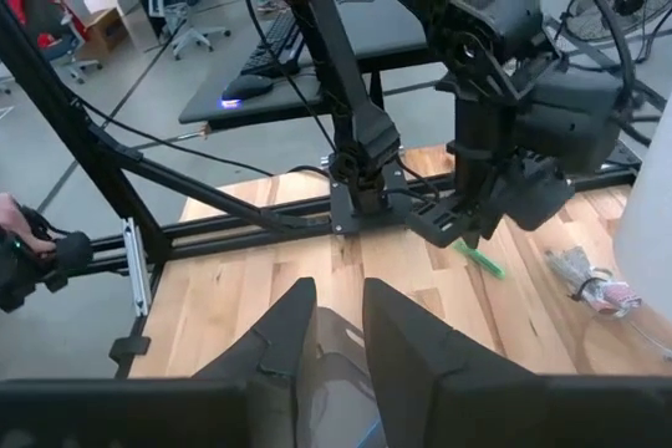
> how much further does the gripper need to advance to be level with the paper-towel roll at (658, 243)
Reply in plain English.
That'd be 14.0cm.
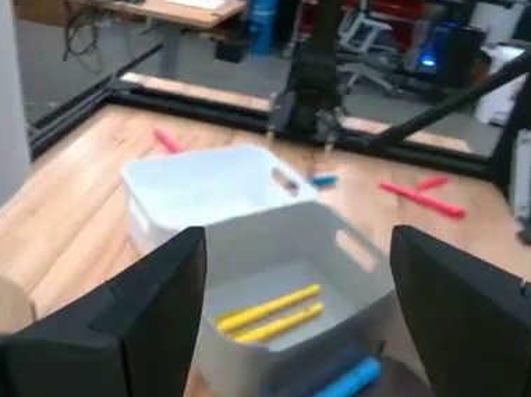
> how much further does the gripper need to advance to be level with the blue marker at (346, 387)
Reply in plain English.
That'd be 19.2cm.
